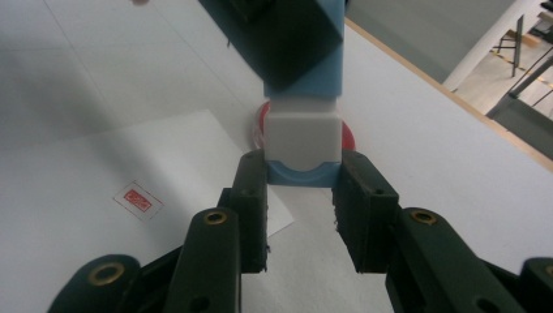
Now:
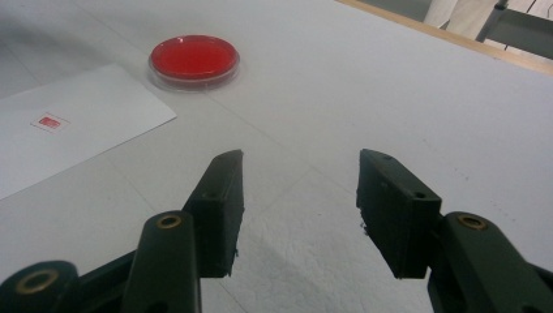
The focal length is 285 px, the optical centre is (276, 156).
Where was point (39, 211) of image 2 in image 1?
out of view
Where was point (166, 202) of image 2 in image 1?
out of view
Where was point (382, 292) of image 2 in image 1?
out of view
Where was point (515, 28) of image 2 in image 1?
[521, 118]
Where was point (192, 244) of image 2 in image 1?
on the gripper
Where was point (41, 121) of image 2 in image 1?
[126, 197]
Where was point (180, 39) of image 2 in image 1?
hidden
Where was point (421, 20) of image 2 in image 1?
[440, 82]
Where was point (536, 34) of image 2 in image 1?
[538, 129]
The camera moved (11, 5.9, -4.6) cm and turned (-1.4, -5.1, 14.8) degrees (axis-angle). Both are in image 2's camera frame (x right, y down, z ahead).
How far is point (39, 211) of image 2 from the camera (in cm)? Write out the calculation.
Match in image 1: out of view, so can't triangulate
Depth ≈ 15.3 cm
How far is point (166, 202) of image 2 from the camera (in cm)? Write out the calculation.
Match in image 1: out of view, so can't triangulate
Depth ≈ 16.3 cm
